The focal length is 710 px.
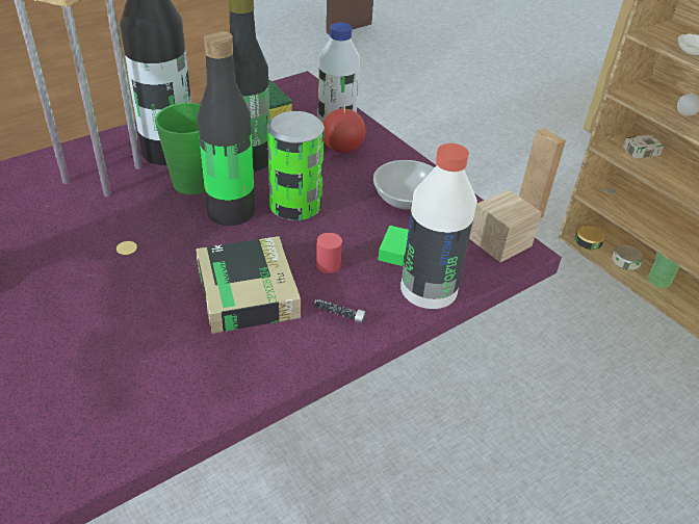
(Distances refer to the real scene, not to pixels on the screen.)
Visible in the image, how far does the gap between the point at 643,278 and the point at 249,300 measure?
69.04 inches

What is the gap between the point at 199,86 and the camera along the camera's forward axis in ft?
4.29

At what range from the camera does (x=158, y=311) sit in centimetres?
75.9

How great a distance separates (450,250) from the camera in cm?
72.9

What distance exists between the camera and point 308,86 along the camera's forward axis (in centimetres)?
114.2

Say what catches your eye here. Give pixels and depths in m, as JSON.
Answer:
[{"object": "can", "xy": [295, 164], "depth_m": 0.824}, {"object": "bolt", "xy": [341, 311], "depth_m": 0.760}, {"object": "block", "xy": [505, 225], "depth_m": 0.815}, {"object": "cup", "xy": [182, 146], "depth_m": 0.855}]

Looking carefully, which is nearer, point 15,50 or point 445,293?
point 445,293

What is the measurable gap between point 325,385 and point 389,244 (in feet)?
0.67

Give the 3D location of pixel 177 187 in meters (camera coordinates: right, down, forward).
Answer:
(-0.223, -0.097, 0.914)

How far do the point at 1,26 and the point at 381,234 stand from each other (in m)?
0.66

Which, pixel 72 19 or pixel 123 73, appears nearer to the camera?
pixel 72 19

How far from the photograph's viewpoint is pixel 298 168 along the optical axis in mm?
828

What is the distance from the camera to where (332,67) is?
38.76 inches

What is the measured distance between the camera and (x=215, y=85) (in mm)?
761

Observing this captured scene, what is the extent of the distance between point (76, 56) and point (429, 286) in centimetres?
46.2

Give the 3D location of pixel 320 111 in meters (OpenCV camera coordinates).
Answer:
(-0.042, -0.221, 1.044)

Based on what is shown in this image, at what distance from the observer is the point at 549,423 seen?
1.78 meters
